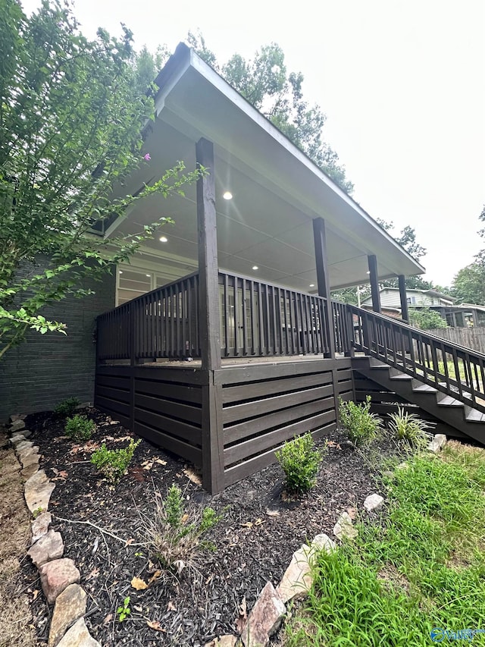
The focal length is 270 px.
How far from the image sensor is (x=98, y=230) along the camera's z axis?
220 inches

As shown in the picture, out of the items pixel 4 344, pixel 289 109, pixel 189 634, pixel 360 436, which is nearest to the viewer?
pixel 189 634

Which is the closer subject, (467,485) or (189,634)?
(189,634)

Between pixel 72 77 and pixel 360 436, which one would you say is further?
pixel 360 436

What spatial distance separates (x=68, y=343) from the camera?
16.6 feet

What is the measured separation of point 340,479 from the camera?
2639 mm

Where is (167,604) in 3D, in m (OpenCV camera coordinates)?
(-0.39, 1.45, 1.38)

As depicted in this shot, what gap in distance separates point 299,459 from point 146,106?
3431 mm

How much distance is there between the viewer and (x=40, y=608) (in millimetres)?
1369

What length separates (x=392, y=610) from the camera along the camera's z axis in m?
1.36

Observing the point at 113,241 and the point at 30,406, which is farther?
the point at 30,406

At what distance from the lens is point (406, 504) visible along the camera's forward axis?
2.22m

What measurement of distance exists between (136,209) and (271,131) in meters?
2.65

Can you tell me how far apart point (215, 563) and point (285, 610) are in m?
0.46

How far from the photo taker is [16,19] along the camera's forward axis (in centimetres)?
179

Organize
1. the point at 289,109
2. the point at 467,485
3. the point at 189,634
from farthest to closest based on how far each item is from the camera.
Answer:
1. the point at 289,109
2. the point at 467,485
3. the point at 189,634

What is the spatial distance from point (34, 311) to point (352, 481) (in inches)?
128

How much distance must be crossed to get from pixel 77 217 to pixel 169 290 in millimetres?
1171

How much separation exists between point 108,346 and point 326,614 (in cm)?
458

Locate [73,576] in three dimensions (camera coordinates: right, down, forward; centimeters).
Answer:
(-94, 141, 149)

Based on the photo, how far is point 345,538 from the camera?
1.83m

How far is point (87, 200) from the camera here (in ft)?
8.43

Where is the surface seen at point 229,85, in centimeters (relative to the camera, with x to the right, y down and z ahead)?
(-13, -227, 254)
